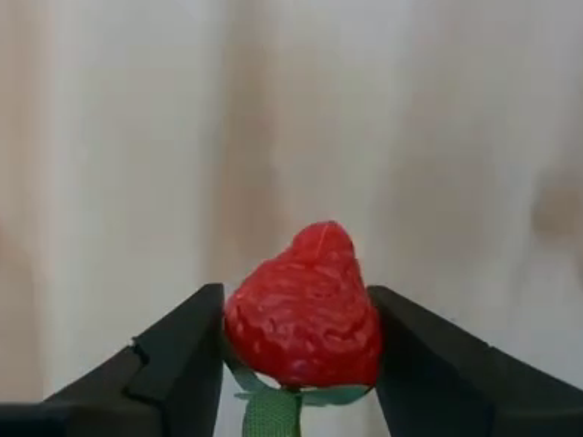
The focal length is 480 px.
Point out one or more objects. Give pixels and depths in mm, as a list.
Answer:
- red strawberry [307, 311]: 88 mm

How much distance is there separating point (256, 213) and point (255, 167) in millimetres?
13

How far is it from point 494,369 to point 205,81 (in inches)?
3.67

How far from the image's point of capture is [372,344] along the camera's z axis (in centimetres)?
9.0

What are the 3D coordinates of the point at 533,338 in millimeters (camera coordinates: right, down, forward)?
(75, 38, 157)

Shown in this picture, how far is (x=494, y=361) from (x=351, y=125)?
0.250ft

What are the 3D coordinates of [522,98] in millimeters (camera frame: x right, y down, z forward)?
(62, -32, 136)

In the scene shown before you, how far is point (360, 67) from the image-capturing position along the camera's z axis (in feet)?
0.419

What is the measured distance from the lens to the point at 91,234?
13.0 centimetres

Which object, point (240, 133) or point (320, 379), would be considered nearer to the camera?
point (320, 379)

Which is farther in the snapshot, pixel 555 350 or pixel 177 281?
pixel 555 350

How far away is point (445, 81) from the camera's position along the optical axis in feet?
0.432

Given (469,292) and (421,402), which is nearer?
(421,402)

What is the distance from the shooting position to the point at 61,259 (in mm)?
131

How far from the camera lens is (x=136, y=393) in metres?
0.059

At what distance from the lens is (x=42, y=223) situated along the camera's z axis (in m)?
0.128

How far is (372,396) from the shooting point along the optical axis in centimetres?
15.5

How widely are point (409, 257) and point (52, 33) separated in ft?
0.374
